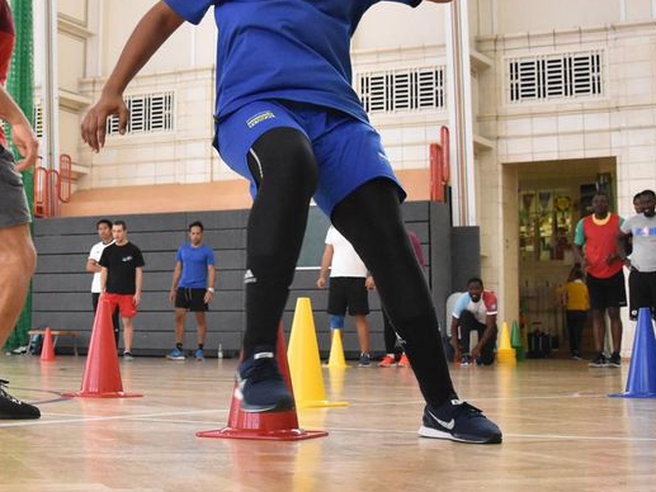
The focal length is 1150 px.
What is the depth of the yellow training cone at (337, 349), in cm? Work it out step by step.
Edge pixels: (337, 328), (337, 369)
Physical size: about 36.6 cm
Apparent size = 369 - 328 = 41 px
Depth = focal length * physical size / apparent size = 1150 * 36.6 / 41 = 1026.6 cm
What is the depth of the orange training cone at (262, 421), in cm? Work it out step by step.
Edge pixels: (196, 434), (327, 434)
Physical size: about 30.4 cm
Apparent size = 327 - 196 = 131 px
Depth = focal length * physical size / apparent size = 1150 * 30.4 / 131 = 266.9 cm
